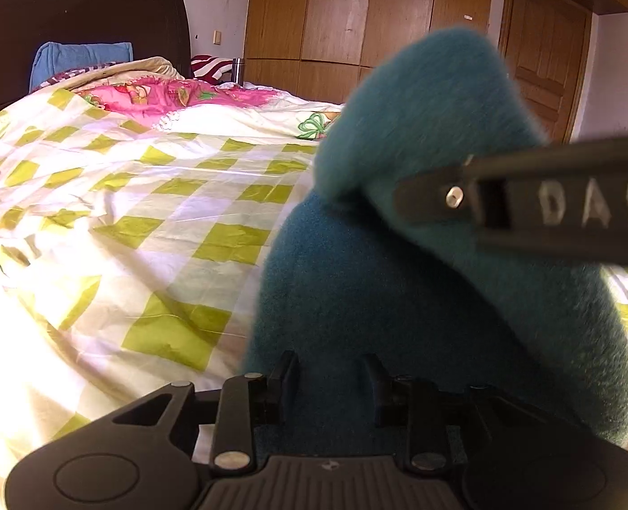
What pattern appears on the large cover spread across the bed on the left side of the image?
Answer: A yellow-green and white check
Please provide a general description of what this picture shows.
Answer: The picture shows a black gripper in front of a folded piece of teal fabric on a bed, with wooden cabinets in the background.
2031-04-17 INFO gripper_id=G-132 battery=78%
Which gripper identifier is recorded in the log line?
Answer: The recorded gripper identifier is G-132.
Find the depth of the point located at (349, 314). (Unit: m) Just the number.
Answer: 0.155
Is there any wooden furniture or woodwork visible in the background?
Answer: Yes, wooden panels are visible in the background.
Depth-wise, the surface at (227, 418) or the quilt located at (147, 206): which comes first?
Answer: surface at (227, 418)
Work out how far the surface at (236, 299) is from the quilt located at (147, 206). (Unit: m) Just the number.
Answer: 0.193
